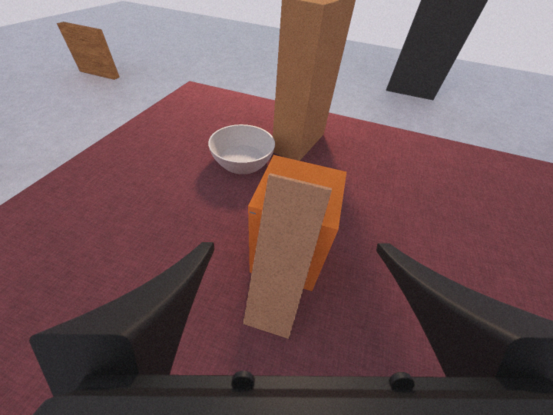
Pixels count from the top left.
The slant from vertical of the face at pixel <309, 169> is 90°.
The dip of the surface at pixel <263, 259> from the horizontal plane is 66°.
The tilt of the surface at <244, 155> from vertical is 90°.
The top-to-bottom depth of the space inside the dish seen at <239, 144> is 4 cm.
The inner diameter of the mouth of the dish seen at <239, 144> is 11 cm.
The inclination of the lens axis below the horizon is 48°.
